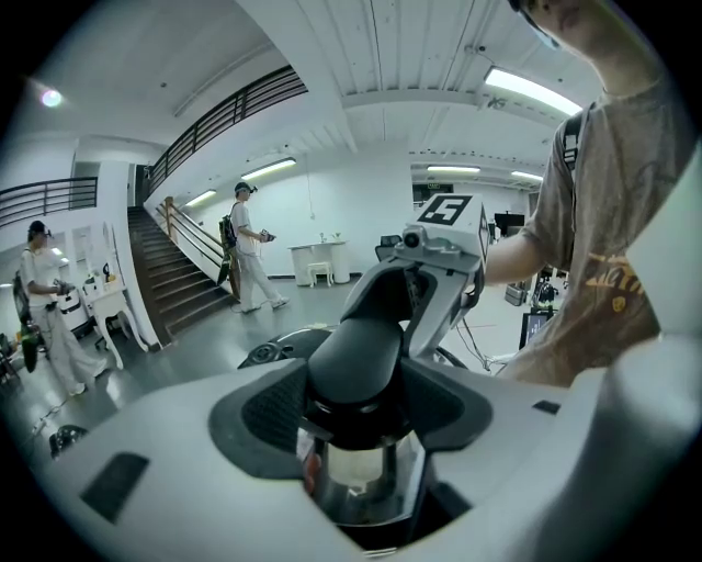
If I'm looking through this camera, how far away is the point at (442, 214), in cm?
The depth is 16.4 cm.
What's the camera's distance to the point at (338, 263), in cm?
Its depth is about 292.2 cm.
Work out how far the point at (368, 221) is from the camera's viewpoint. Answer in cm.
Roughly 300.3 cm.
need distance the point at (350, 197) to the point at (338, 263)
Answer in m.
Around 1.299 m.
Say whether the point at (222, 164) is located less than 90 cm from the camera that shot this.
No
